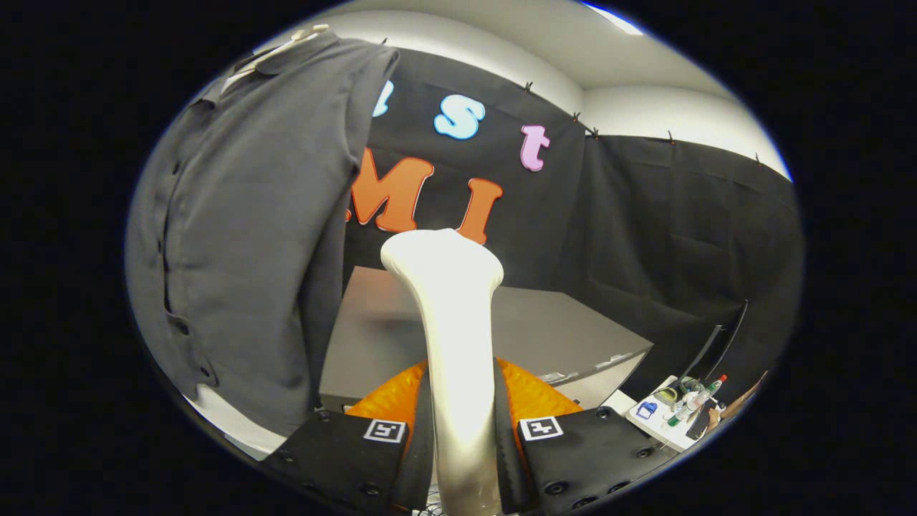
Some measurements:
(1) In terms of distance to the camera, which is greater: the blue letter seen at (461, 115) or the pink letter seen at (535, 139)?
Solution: The pink letter.
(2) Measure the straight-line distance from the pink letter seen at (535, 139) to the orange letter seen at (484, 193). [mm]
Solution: About 423 millimeters.
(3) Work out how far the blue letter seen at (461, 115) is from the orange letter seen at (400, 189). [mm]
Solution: About 436 millimeters.
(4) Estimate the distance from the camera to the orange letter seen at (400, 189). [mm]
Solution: About 769 millimeters.
